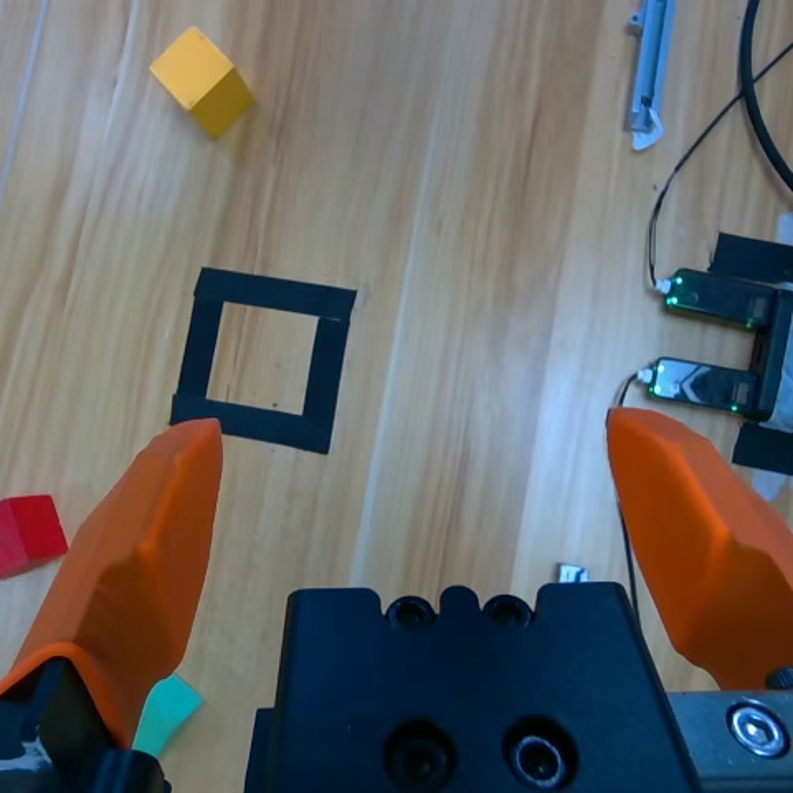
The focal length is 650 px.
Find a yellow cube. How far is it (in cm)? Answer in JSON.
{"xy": [204, 80], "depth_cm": 38.4}
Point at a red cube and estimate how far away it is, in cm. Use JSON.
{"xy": [7, 539], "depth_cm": 37.3}
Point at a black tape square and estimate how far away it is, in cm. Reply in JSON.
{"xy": [263, 362], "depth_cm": 40.3}
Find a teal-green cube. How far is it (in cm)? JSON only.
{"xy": [164, 716], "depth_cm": 36.4}
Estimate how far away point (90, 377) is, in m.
0.418
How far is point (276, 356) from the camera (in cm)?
40.3
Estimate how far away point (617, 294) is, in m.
0.379
